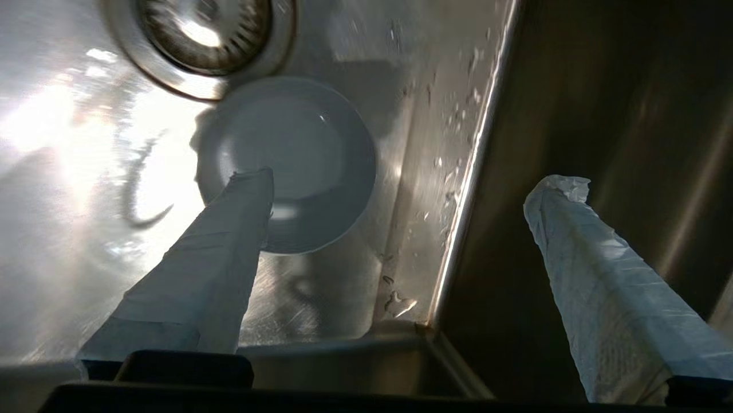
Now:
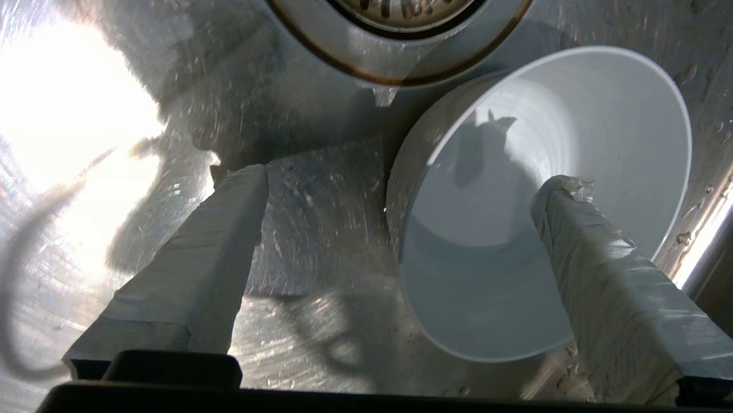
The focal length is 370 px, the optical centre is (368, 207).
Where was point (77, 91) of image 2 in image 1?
[40, 111]
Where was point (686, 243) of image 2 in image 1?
[452, 203]
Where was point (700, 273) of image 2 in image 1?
[466, 223]
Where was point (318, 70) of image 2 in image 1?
[172, 98]
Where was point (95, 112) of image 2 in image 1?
[50, 121]
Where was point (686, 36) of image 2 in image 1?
[408, 73]
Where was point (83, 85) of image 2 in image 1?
[43, 107]
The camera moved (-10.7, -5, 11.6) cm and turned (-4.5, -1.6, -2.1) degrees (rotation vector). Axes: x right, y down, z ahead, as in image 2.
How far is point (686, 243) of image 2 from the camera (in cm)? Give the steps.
Match in image 1: (452, 203)
Lens distortion: small
With the camera's turn undone = (452, 203) rotated by (4.5, 1.6, 2.1) degrees = (464, 177)
Disparity in x = 464 - 686 = -222 px
Pixels from centre = 464 - 368 = 96 px
Depth = (focal length × move right - pixels from centre × move ahead) / disparity = (370 × (-10.7) - 96 × 11.6) / (-222) = (-3959 - 1113.6) / (-222) = -5072.6 / (-222) = 22.8 cm
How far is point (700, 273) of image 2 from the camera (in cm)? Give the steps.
Match in image 1: (466, 223)
Lens distortion: small
With the camera's turn undone = (466, 223) rotated by (4.5, 1.6, 2.1) degrees = (477, 198)
Disparity in x = 477 - 700 = -223 px
Pixels from centre = 477 - 368 = 109 px
Depth = (focal length × move right - pixels from centre × move ahead) / disparity = (370 × (-10.7) - 109 × 11.6) / (-223) = (-3959 - 1264.4) / (-223) = -5223.4 / (-223) = 23.4 cm
